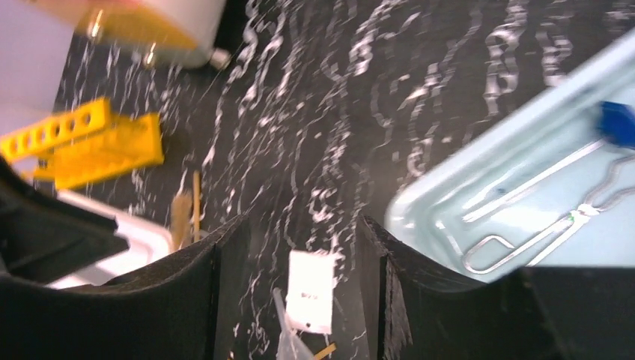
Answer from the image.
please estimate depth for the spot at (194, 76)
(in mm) approximately 497 mm
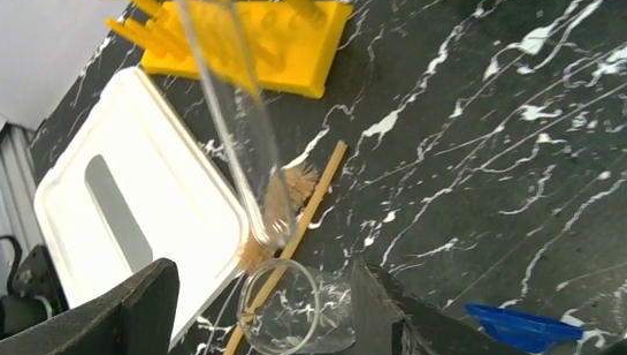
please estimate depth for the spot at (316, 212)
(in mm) approximately 377 mm
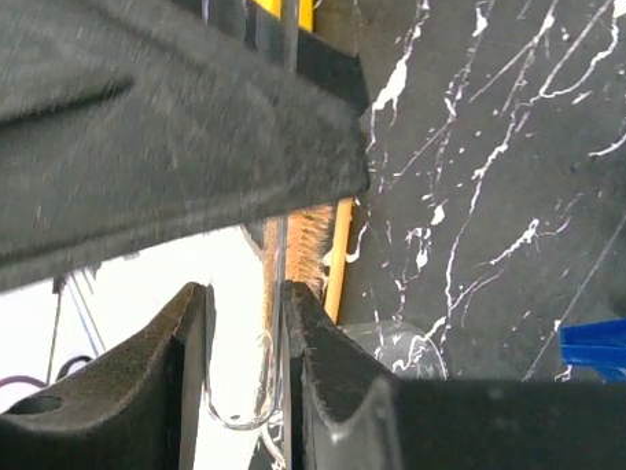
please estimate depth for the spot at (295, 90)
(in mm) approximately 80 mm
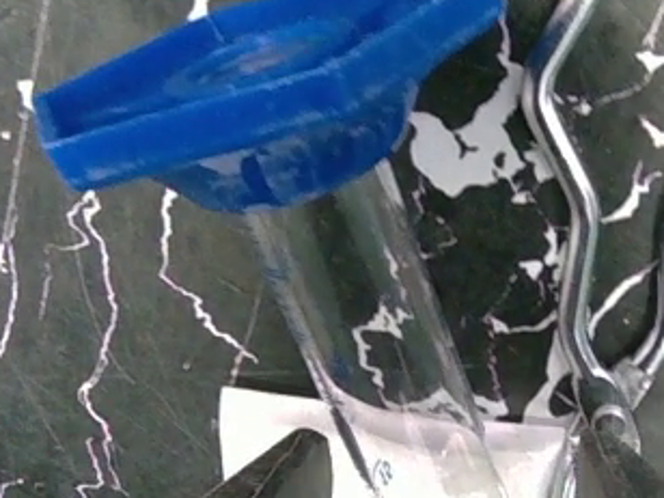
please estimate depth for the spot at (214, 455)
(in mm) approximately 173 mm
